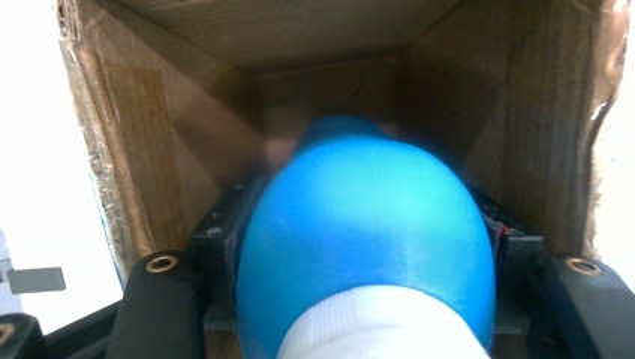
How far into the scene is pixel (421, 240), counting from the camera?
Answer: Around 0.063 m
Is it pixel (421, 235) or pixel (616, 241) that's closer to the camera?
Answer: Pixel (421, 235)
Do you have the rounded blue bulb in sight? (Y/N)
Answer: Y
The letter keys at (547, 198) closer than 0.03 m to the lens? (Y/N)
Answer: No letter keys in view, so I can't say.
